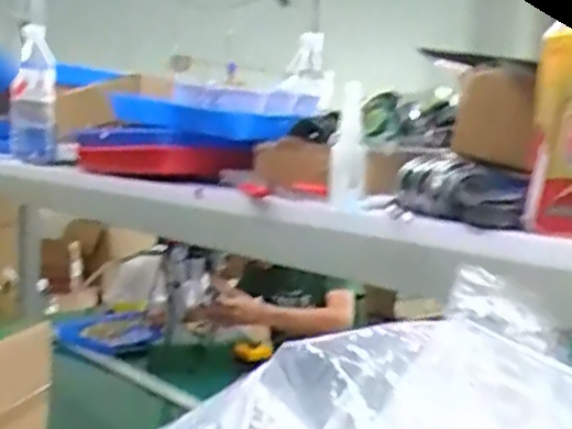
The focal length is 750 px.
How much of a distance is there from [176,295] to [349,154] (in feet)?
4.12

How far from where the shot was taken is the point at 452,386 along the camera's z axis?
214 mm

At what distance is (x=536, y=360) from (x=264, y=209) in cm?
52.3

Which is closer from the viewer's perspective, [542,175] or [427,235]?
[542,175]

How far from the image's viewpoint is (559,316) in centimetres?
77.9

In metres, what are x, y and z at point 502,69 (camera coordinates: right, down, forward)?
(0.169, -0.113, 0.592)

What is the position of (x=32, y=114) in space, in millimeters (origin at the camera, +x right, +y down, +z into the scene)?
(-441, -173, 1296)

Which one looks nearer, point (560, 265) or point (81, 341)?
point (560, 265)

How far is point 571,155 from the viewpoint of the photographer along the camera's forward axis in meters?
0.51

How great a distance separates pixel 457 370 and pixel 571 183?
0.33 metres

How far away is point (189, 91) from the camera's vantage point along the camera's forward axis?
84.8cm

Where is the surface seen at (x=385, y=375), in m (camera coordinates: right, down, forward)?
(0.029, 0.047, 0.218)

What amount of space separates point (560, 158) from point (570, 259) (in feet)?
0.23

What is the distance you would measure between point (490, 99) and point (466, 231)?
0.377 feet

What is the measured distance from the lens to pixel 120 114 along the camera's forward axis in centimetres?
94.9

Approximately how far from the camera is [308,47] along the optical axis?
1222 millimetres

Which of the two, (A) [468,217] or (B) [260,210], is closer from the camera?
(A) [468,217]

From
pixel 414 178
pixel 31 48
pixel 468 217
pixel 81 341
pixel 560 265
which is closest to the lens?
pixel 560 265

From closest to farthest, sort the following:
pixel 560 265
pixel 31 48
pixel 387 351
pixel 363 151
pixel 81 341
1. pixel 387 351
2. pixel 560 265
3. pixel 363 151
4. pixel 31 48
5. pixel 81 341

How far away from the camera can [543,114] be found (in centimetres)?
51.9

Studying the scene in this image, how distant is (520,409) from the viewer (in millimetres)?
210

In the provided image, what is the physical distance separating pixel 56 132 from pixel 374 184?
680 mm

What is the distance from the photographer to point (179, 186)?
39.13 inches
